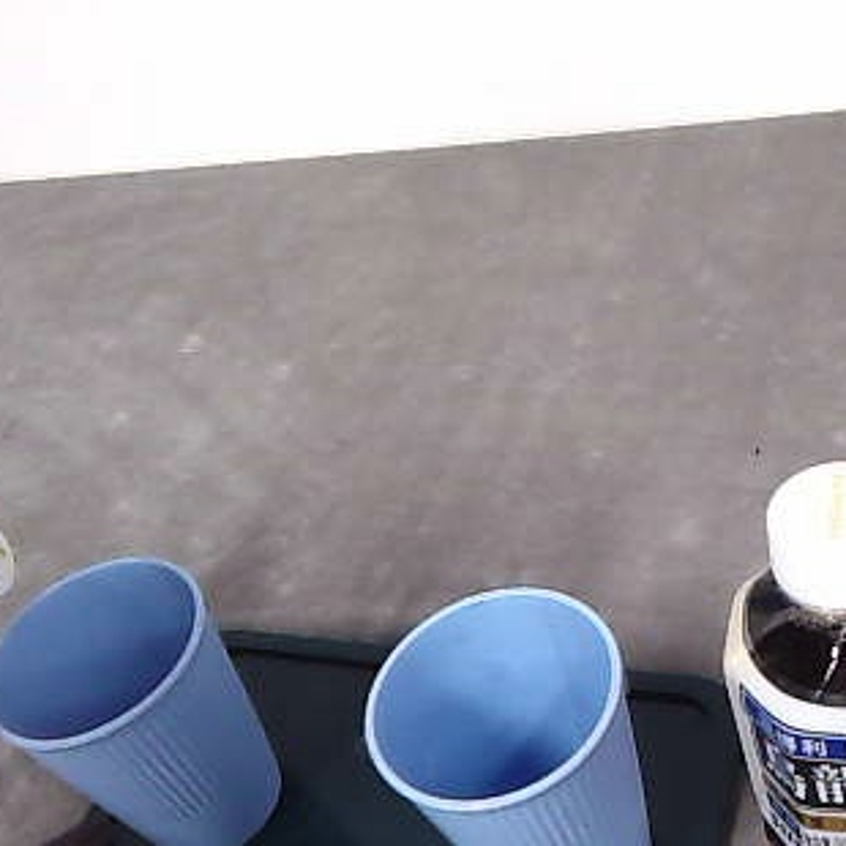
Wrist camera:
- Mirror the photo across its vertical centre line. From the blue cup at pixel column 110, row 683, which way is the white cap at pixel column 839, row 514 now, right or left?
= left
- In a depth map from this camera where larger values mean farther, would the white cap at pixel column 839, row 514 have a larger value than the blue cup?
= no
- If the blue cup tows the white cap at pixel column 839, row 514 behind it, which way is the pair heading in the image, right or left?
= left
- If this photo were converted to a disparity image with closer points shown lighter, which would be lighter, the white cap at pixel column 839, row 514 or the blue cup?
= the white cap
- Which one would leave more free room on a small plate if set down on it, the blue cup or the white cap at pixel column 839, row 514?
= the white cap
